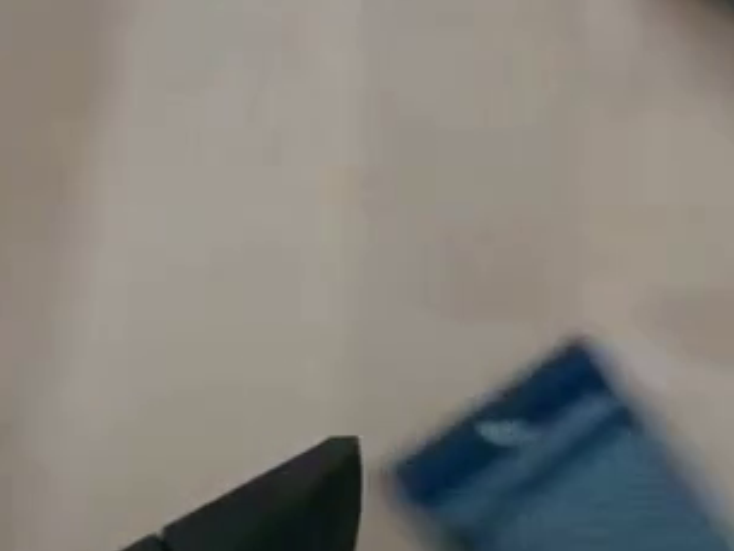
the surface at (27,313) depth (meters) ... 0.151
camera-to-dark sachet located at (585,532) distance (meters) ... 0.128
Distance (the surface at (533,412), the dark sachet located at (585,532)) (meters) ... 0.023
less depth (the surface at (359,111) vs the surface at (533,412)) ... surface at (533,412)
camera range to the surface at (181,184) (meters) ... 0.164
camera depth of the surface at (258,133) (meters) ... 0.169
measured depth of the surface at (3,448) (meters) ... 0.141
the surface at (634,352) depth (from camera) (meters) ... 0.151
